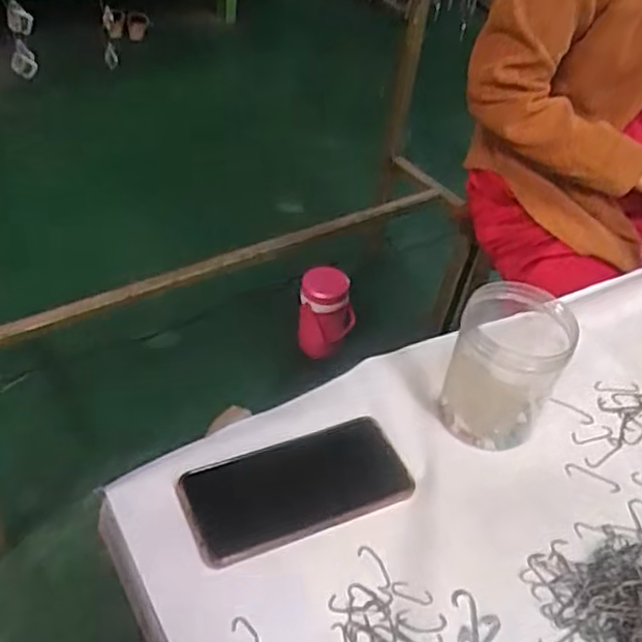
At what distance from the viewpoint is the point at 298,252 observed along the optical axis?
1601mm

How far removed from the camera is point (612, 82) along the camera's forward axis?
0.898 metres

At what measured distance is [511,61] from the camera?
0.870 m

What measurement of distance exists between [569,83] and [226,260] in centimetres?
77.4

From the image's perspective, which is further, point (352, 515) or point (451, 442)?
point (451, 442)

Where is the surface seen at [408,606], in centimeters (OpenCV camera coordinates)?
(6.0, 19.5, 49.7)

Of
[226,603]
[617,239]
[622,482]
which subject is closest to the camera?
[226,603]

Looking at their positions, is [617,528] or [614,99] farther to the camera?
[614,99]

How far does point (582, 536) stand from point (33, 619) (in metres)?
0.976

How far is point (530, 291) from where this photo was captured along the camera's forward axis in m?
0.604

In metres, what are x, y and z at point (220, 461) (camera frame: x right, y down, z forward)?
(-0.078, 0.109, 0.563)

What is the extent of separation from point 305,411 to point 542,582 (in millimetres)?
224

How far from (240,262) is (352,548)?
1011mm

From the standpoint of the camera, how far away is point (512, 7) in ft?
2.710

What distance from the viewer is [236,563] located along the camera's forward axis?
1.661 ft

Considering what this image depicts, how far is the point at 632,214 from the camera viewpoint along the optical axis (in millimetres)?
1001

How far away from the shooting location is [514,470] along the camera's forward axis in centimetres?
60.0

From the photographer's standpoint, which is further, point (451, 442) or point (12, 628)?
point (12, 628)

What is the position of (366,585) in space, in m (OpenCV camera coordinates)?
(0.032, 0.184, 0.506)

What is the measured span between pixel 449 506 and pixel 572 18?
0.588 metres

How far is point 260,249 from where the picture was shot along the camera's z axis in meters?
1.518

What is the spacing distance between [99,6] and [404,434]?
2166 mm

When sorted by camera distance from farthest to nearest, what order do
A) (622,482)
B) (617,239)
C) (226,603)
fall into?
(617,239) > (622,482) > (226,603)
